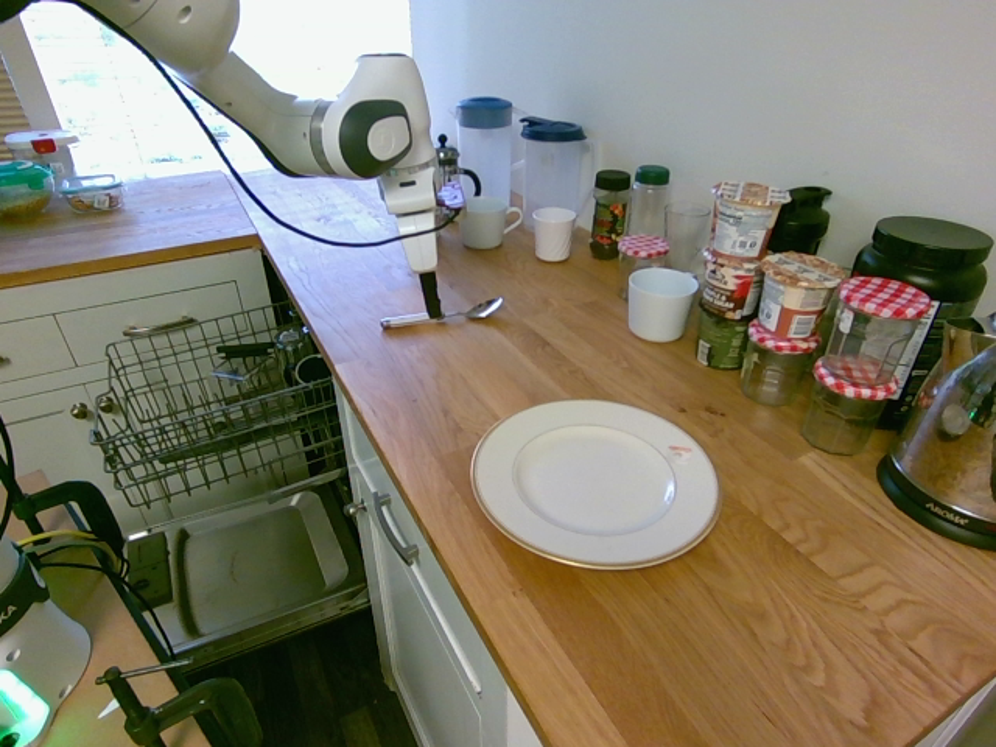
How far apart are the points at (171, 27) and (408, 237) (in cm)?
33.4
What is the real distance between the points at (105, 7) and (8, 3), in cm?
11.5
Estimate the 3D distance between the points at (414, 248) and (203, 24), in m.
0.333
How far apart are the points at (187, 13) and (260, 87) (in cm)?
20.0
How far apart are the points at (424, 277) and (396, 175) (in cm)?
14.2
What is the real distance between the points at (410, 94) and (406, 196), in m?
0.121
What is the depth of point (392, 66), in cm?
70.1
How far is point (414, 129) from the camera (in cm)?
74.5
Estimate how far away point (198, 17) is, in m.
0.490
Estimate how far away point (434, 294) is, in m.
0.860
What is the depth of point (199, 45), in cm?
50.9
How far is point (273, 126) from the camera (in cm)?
70.6
